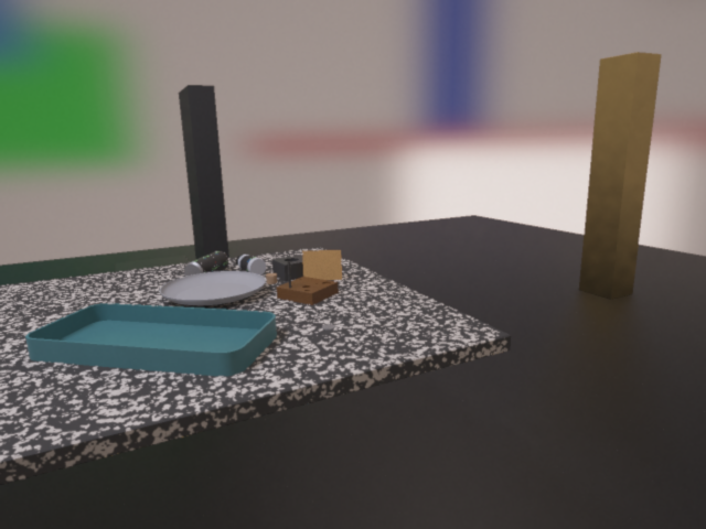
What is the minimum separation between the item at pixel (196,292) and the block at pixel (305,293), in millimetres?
About 33 mm.
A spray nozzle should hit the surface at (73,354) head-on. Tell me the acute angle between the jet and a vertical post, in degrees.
About 90°.
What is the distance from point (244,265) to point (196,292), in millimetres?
About 184 mm.
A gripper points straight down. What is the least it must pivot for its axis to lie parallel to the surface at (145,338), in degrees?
About 90°.
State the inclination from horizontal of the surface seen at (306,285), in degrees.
About 1°.
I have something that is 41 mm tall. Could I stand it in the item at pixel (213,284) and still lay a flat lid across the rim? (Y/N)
N.
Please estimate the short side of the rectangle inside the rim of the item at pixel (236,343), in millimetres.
About 171 mm.
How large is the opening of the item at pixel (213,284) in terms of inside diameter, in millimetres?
About 223 mm.
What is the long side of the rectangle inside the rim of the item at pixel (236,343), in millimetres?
About 369 mm.
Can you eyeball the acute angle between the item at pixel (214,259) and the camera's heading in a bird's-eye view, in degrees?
About 15°.
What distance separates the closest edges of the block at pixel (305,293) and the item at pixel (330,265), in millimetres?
About 61 mm.
